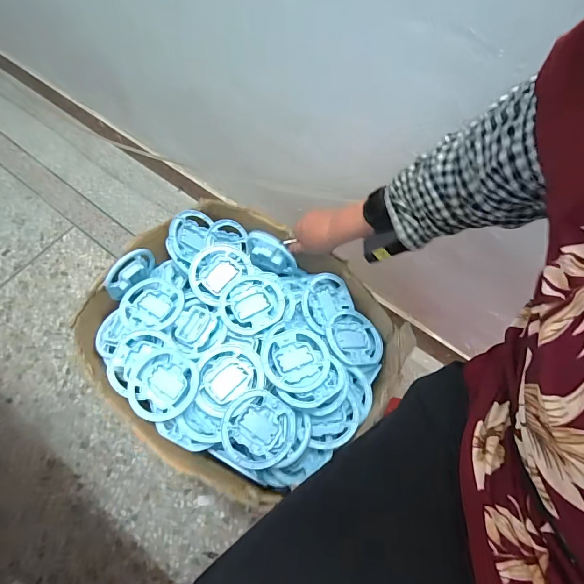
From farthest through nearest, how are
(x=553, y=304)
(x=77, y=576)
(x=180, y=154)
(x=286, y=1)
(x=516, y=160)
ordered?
(x=180, y=154) → (x=77, y=576) → (x=286, y=1) → (x=516, y=160) → (x=553, y=304)

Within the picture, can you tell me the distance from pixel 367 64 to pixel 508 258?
1.391 feet

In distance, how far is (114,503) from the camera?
84.8 centimetres

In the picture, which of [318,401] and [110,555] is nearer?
[318,401]

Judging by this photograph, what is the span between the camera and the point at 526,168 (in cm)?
26.6

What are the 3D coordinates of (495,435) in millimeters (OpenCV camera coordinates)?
(159, 112, 287)

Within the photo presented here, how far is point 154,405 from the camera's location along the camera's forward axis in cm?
53.4

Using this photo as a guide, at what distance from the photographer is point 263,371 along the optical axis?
555mm

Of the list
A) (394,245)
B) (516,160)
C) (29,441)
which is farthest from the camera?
(29,441)

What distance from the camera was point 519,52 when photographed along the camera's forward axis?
15.16 inches

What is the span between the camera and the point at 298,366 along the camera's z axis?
0.576 metres

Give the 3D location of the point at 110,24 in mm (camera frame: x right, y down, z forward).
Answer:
(-425, -626, 859)

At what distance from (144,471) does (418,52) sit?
974 mm

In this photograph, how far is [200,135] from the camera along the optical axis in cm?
101.2

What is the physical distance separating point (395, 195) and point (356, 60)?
0.219 metres

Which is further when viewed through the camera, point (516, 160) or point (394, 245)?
point (394, 245)

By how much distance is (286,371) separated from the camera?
56.8 centimetres

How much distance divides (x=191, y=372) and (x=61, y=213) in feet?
3.094

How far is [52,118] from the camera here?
131.5cm

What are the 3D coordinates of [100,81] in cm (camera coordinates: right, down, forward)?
(-53.8, -58.9, 103.1)

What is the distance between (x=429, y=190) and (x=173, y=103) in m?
0.827

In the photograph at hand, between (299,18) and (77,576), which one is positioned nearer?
(299,18)

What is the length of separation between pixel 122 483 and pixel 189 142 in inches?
35.31
